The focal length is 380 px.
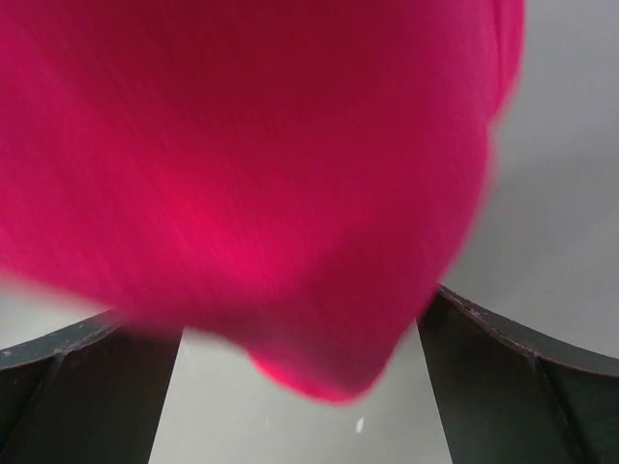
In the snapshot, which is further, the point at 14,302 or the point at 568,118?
the point at 14,302

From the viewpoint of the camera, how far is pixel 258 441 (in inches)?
10.96

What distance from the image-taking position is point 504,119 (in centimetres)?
26.7

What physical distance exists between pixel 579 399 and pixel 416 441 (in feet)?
0.71

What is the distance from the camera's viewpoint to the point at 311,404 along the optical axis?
271 millimetres

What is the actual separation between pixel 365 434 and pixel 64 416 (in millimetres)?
225

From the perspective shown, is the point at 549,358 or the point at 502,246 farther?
the point at 502,246

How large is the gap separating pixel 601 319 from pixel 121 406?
261 mm

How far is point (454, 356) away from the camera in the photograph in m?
0.11

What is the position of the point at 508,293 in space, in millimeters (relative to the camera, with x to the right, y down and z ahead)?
(130, 38, 246)

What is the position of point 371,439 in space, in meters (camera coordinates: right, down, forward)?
(0.042, 0.138, 0.255)

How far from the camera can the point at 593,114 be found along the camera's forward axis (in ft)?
0.82

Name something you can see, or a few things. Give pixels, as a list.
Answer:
- red cloth [243,164]

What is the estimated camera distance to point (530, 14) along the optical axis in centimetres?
27.5

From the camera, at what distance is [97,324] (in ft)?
0.32

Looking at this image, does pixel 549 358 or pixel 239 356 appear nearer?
pixel 549 358

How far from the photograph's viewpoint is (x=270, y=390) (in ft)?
0.93
